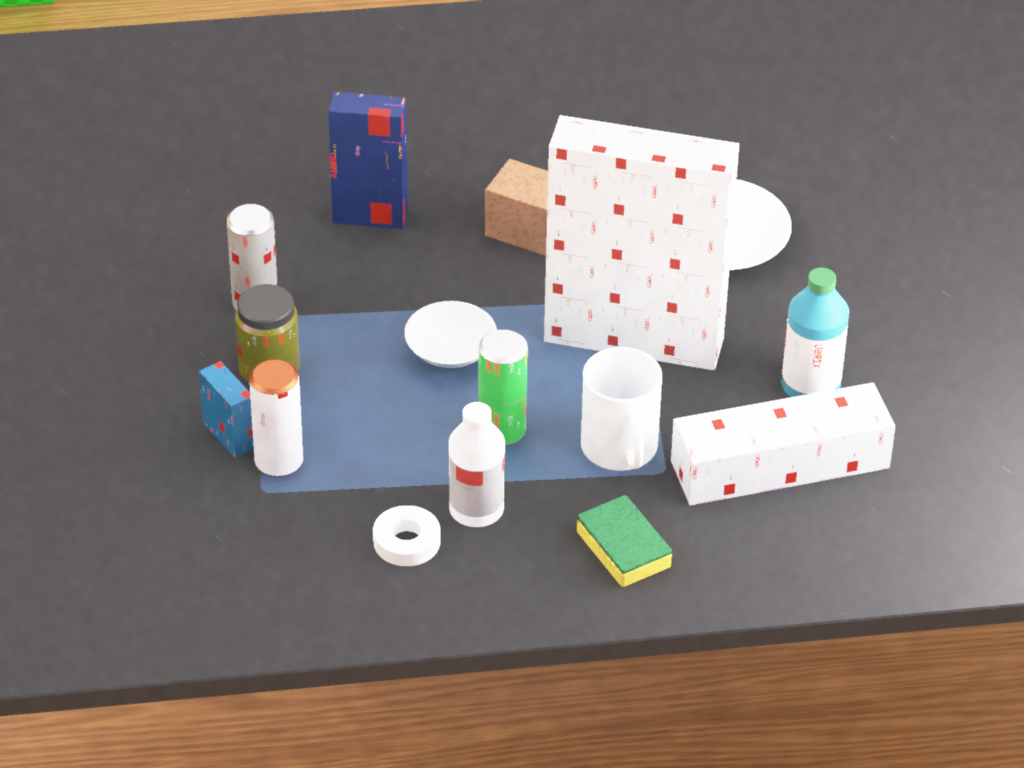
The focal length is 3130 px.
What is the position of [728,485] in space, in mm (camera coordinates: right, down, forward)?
(236, 111, 3414)

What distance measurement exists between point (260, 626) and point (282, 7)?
2036mm

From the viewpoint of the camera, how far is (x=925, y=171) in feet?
12.574

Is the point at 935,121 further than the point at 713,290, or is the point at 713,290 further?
the point at 935,121

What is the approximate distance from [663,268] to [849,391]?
24.7 centimetres

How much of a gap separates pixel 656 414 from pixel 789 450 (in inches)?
5.95

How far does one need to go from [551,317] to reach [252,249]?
1.144ft

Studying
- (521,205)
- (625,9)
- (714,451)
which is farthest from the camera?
(625,9)

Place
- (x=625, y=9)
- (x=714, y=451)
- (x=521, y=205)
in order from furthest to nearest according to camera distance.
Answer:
(x=625, y=9)
(x=521, y=205)
(x=714, y=451)

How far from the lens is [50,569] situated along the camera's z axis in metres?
3.342

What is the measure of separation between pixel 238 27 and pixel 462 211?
0.461 m

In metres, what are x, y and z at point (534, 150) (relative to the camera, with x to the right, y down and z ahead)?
(0.028, -0.287, 3.853)

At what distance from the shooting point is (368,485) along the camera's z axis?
3437mm

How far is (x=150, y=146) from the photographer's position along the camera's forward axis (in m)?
3.850

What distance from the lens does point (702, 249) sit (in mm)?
3453

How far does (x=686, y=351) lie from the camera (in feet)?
11.691

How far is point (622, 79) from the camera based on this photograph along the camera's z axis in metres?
3.956

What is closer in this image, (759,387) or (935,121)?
(759,387)

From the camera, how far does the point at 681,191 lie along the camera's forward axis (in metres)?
3.403

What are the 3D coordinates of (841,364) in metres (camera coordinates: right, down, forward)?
(0.370, -0.022, 3.520)

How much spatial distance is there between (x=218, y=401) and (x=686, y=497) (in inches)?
20.61

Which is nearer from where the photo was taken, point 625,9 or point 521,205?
point 521,205

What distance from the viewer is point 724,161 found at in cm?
338.6
